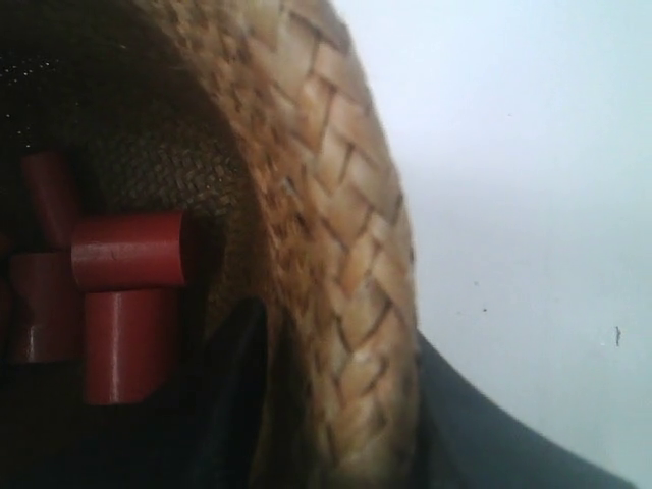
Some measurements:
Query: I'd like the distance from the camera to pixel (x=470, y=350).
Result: 346 mm
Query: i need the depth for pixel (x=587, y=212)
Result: 387 mm
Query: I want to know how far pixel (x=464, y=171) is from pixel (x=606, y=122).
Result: 135 mm
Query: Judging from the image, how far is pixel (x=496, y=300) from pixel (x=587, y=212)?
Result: 105 mm
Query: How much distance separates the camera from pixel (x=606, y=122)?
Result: 409 mm
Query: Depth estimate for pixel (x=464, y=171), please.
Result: 375 mm
